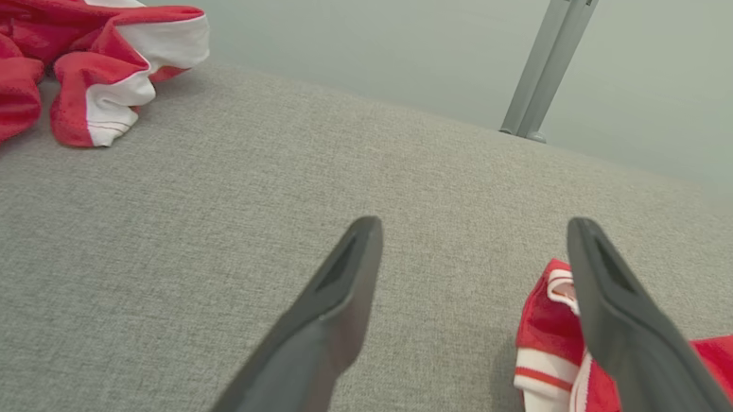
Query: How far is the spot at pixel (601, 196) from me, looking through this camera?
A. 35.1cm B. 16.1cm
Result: A
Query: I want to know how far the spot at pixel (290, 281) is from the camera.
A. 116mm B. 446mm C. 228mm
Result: C
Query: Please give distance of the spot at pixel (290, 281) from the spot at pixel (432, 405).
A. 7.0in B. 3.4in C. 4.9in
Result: B
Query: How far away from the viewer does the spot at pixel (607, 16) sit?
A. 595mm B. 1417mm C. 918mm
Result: A
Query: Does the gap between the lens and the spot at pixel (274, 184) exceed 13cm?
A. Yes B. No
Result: A
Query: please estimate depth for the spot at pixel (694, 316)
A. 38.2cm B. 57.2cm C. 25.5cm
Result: C
